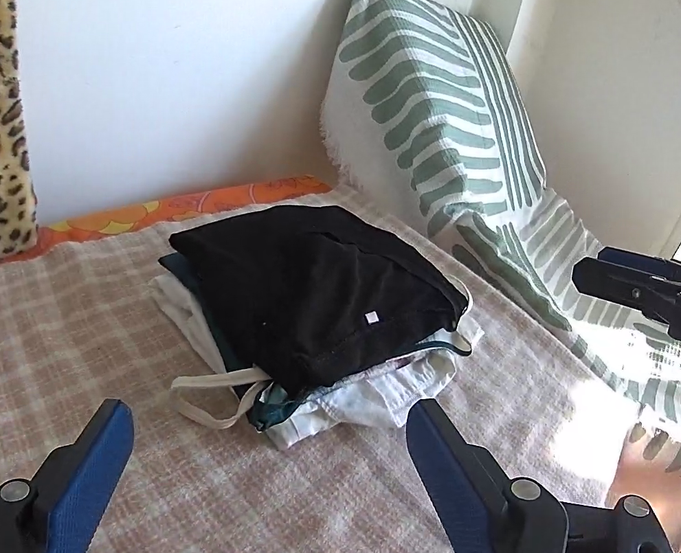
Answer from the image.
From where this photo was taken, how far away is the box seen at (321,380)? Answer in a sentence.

This photo doesn't show any box.

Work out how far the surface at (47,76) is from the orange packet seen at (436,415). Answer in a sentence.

This image doesn't seem to have an orange packet in it.

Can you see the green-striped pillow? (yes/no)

yes

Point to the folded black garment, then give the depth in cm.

(320,288), 34.7 centimeters

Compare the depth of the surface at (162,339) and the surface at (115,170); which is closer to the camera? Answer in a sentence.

Of the surface at (162,339) and the surface at (115,170), the one in front from the camera's view is the surface at (162,339).

